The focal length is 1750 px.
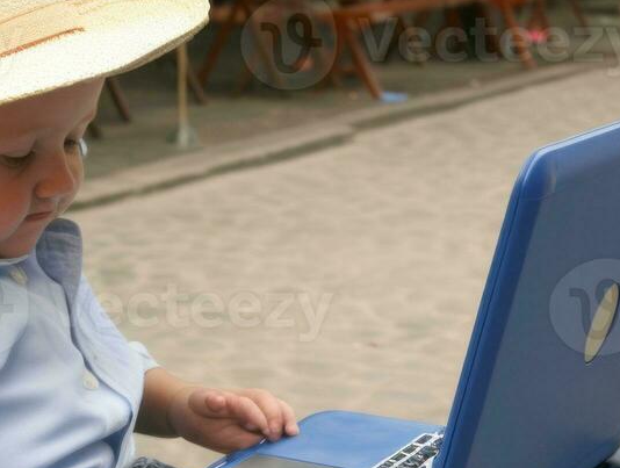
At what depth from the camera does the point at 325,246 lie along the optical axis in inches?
266

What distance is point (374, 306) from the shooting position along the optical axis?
578cm

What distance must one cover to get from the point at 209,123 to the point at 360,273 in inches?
138

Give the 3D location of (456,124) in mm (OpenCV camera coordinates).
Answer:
(832, -617, 9993)

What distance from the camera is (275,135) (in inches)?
360

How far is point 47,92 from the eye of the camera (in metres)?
1.54

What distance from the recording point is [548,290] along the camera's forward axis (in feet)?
4.19

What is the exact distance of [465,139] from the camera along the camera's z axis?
9462mm

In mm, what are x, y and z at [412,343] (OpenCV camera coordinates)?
(311, 331, 5295)

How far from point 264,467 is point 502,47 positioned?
11.4 meters

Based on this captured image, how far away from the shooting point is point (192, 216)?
286 inches

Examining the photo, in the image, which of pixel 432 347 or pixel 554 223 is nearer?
pixel 554 223

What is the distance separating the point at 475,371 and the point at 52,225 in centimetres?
69

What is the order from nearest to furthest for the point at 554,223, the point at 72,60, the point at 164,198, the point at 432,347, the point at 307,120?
the point at 554,223 → the point at 72,60 → the point at 432,347 → the point at 164,198 → the point at 307,120

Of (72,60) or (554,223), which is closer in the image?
(554,223)

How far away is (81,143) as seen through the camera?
68.0 inches

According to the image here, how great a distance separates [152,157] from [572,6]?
21.0ft

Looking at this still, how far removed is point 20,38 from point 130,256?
483cm

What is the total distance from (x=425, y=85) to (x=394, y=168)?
2.97 m

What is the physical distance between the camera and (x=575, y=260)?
131 cm

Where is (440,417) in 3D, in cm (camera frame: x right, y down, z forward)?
(34, 48, 452)

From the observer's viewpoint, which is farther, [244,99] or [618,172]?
[244,99]

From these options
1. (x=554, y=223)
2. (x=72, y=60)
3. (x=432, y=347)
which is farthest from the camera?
(x=432, y=347)
